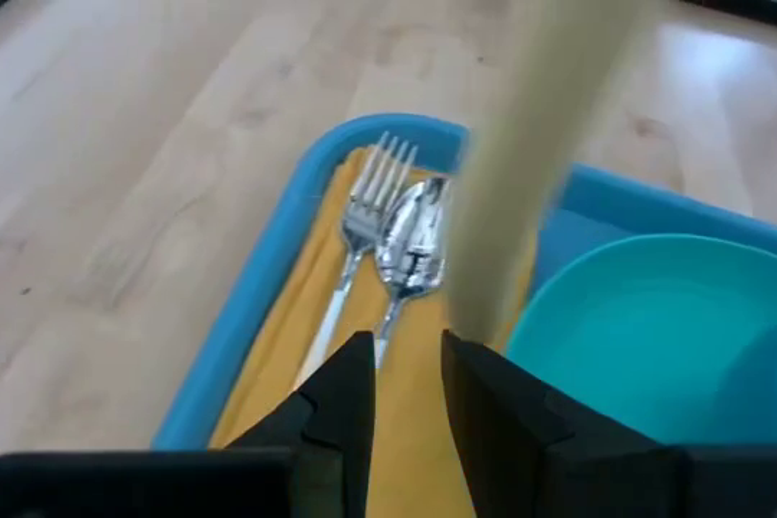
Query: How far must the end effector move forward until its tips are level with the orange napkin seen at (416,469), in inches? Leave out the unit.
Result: 2.0
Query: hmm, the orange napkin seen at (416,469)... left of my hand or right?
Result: right
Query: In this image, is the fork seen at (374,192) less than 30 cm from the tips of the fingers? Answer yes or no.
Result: yes
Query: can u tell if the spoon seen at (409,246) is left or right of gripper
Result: right
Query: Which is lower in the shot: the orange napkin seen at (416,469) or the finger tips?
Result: the orange napkin seen at (416,469)
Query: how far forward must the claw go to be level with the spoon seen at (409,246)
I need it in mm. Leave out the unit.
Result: 119
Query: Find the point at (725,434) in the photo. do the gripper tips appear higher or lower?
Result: higher
